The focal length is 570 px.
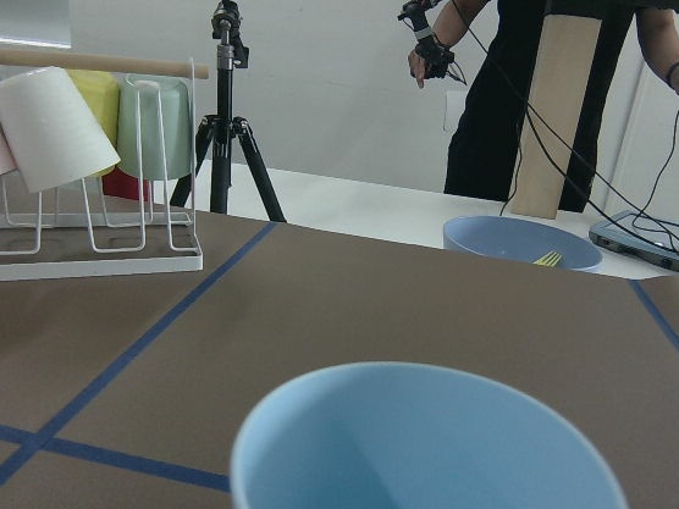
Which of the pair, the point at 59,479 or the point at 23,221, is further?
the point at 23,221

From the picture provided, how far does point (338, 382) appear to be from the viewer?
177mm

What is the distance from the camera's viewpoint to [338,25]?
7.685 feet

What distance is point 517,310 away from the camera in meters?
0.50

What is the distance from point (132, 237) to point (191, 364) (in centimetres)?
24.3

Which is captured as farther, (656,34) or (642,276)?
(656,34)

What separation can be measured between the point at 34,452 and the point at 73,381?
6.3 cm

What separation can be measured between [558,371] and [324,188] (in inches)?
34.57

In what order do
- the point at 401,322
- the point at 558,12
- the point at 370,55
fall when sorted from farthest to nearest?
the point at 370,55, the point at 558,12, the point at 401,322

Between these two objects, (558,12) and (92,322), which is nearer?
(92,322)

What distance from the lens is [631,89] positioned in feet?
7.39

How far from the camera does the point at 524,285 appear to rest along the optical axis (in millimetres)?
561

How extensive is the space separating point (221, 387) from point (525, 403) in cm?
23.1

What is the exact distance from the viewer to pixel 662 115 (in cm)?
226.0

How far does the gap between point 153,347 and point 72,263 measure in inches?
5.51

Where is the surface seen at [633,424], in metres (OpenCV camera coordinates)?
(0.188, 0.109, 0.359)

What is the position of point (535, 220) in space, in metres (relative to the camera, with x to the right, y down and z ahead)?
(0.399, -0.070, 1.149)

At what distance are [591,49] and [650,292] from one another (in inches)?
26.86

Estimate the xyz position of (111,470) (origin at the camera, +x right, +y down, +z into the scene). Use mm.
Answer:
(-113, 108, 285)

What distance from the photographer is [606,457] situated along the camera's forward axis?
1.071 feet

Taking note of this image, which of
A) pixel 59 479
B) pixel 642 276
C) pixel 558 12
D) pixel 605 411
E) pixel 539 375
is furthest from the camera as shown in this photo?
pixel 558 12

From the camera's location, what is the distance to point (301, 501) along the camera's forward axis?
0.17 metres

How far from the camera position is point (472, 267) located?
59.1 cm
